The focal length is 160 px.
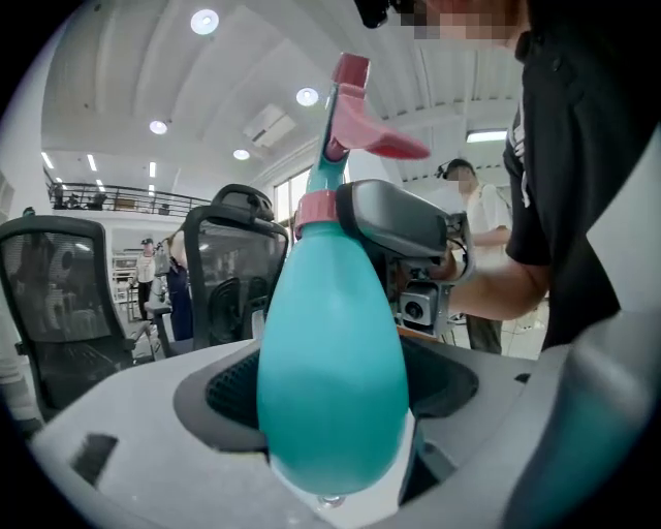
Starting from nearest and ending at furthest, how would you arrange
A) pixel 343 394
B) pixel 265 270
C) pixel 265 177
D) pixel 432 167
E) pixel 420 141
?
pixel 343 394
pixel 265 270
pixel 420 141
pixel 432 167
pixel 265 177

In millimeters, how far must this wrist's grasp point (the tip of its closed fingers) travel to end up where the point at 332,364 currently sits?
54

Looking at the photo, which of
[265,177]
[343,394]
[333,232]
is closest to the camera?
[343,394]

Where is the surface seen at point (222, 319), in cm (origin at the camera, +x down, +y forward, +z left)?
(21.4, 50.3, 41.0)

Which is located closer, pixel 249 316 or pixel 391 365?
pixel 391 365

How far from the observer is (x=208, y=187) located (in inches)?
165.02

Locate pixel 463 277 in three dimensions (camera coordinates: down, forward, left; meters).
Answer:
(0.012, 0.107, -0.111)

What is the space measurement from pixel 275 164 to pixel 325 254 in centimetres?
613.2

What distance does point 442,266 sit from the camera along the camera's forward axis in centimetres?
11.4

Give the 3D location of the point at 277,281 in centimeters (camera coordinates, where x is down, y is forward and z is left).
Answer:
(9.6, 79.3, 28.1)

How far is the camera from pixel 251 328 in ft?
1.787

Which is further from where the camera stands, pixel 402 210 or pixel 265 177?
pixel 265 177

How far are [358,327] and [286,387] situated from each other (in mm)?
44

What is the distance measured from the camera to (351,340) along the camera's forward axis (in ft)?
0.203

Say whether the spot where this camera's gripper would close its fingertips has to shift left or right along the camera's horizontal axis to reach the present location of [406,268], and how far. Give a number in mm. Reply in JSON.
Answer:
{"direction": "right", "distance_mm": 66}

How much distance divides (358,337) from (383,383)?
2.5 cm

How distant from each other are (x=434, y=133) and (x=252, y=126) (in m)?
4.678

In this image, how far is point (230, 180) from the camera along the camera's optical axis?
4.686 metres

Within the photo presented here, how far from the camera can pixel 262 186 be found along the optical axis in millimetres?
5768

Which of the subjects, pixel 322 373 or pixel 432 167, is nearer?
pixel 322 373

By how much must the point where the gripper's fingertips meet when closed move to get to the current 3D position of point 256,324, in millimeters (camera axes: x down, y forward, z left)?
(196, 462, 307)

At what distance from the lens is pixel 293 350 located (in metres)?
0.064

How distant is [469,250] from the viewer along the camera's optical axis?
10.5 centimetres

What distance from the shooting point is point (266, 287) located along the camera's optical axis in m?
0.733

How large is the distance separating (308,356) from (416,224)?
0.255 feet

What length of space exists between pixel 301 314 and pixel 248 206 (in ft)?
2.125

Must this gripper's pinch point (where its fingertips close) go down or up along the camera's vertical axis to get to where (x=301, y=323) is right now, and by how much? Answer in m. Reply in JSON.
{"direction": "up", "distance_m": 0.025}
